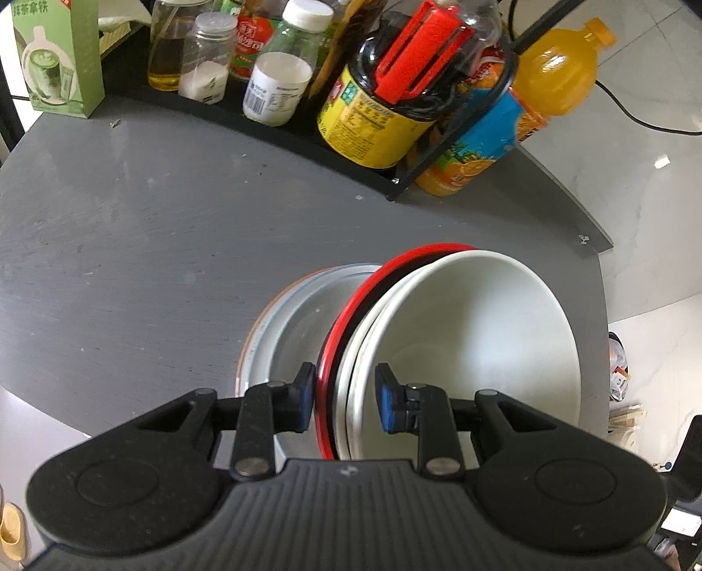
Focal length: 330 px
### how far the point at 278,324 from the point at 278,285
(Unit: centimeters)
4.8 centimeters

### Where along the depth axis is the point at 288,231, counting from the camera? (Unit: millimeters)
281 millimeters

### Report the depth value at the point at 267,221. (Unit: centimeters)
27.5 centimeters

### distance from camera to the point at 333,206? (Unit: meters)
0.311 meters

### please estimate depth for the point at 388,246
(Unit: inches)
12.7 inches

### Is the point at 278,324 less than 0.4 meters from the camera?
yes

